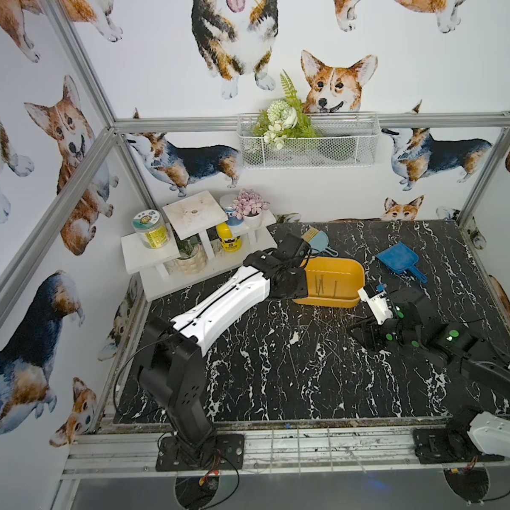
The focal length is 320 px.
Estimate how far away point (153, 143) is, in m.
1.005
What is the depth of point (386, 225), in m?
1.248
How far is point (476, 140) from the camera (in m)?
1.030
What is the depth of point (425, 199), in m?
1.207
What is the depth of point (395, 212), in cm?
125.6
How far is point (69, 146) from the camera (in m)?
0.772
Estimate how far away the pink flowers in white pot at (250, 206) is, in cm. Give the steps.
Endpoints: (241, 219), (259, 194)
Real size ≈ 9.4 cm
Size in the image = √((259 - 241)² + (219 - 194)²) = 31 px
Depth = focal length × real size / size in the image = 320 × 9.4 / 31 = 97.0 cm
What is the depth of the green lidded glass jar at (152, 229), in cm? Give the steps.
Endpoints: (142, 210), (161, 248)
Real size ≈ 12.3 cm
Size in the image = √((161 - 142)² + (248 - 210)²) = 42 px
Depth = focal length × real size / size in the image = 320 × 12.3 / 42 = 93.7 cm
